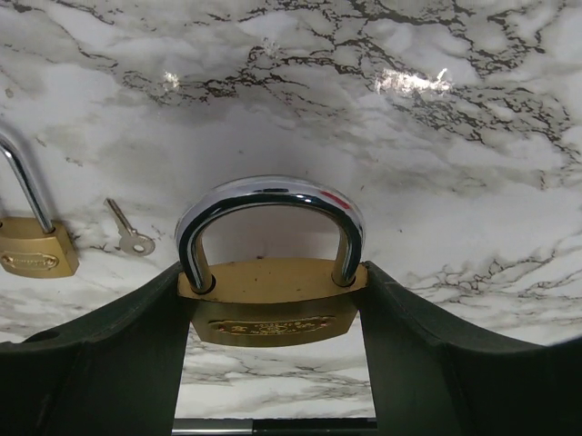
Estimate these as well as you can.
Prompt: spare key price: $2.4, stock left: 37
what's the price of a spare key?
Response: $2.4

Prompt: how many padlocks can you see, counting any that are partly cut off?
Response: two padlocks

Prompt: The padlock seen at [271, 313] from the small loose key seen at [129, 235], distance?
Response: 8.0 centimeters

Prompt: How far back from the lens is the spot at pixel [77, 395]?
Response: 6.4 centimeters

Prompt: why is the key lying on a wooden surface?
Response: it's actually lying on a white surface with grey marble-like veins, not wood.

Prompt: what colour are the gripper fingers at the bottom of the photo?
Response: the gripper fingers are black.

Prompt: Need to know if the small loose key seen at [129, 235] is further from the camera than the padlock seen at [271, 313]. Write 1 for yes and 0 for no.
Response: 1

